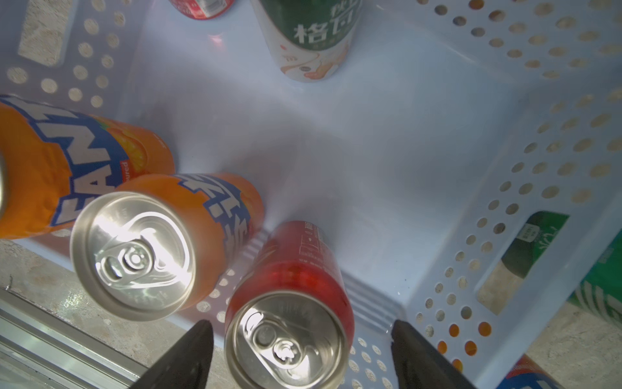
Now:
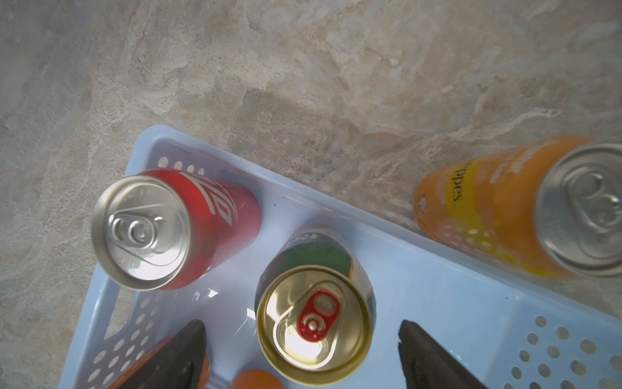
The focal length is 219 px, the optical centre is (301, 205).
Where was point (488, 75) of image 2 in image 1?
out of view
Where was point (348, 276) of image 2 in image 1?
moved
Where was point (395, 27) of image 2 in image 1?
out of view
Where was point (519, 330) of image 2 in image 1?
[526, 128]
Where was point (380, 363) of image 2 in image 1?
[367, 175]
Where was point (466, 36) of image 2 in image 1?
out of view
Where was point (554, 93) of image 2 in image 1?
out of view
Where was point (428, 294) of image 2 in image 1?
[432, 95]
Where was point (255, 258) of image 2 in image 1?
[233, 40]
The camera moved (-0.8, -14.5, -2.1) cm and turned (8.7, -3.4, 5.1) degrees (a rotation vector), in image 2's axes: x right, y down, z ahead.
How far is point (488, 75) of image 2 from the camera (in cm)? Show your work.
Match in image 1: out of view, so can't triangulate
Depth by eye ≈ 19.9 cm
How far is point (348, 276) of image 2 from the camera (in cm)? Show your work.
Match in image 1: it moved, so can't triangulate
Depth by eye ≈ 10.2 cm
